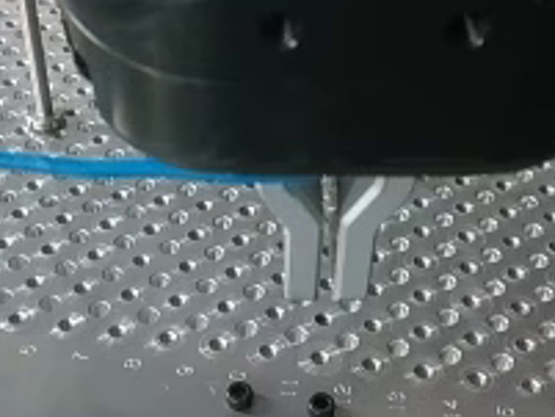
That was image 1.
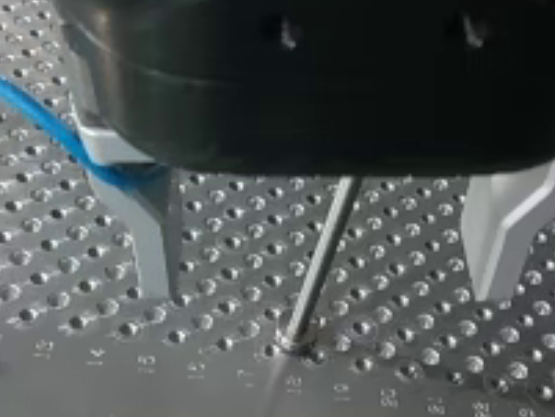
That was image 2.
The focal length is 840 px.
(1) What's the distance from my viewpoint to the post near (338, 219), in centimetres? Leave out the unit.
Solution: 30.7
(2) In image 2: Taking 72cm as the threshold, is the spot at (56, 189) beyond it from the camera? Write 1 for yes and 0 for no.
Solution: 0
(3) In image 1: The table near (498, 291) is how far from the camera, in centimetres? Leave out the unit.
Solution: 35.9
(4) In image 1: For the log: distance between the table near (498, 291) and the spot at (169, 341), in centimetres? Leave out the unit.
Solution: 14.1
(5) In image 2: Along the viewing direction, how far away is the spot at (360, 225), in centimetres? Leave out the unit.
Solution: 41.9
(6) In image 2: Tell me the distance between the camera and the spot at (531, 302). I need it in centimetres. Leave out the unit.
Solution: 40.5
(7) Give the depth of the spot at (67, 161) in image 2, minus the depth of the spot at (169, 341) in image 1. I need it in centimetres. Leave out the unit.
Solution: 7.9
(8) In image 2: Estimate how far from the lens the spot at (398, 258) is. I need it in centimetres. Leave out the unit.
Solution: 40.7
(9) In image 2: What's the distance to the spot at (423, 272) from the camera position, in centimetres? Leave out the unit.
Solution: 40.4
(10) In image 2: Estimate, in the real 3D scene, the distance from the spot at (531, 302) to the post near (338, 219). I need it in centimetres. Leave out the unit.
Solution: 14.5
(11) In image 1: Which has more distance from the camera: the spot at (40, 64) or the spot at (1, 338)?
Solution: spot at (40, 64)
